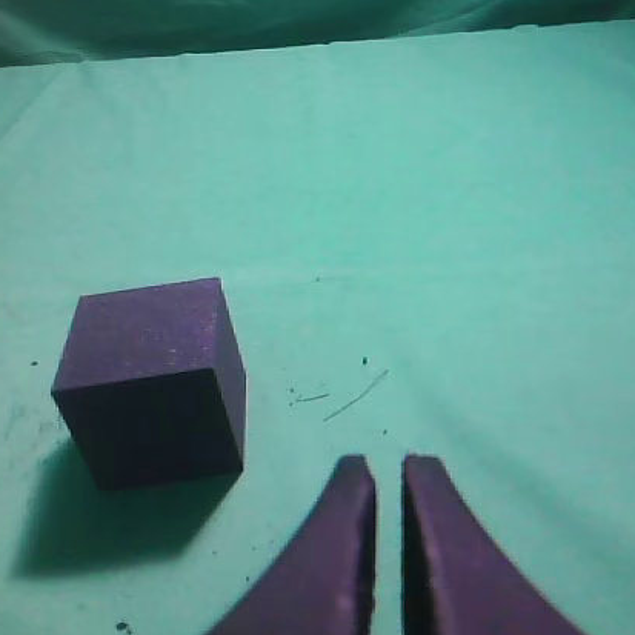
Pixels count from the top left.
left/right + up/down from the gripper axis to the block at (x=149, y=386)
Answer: left: 0.078 metres; down: 0.066 metres
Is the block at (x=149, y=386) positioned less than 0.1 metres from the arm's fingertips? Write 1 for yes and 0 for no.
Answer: 0
